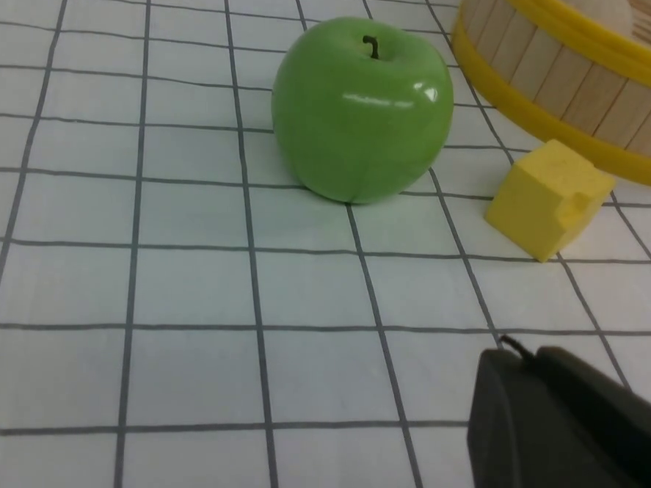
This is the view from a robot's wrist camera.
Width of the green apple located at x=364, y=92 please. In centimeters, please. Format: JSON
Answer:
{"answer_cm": 7.6}
